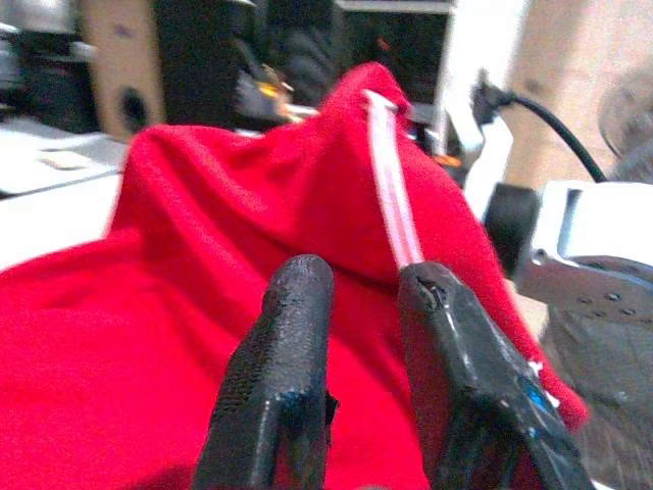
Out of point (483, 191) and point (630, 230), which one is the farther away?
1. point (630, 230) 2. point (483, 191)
2. point (483, 191)
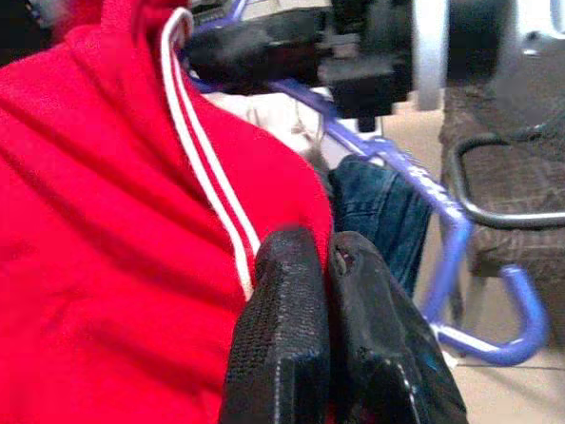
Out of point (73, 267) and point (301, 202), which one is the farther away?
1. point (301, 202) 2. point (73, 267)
2. point (73, 267)
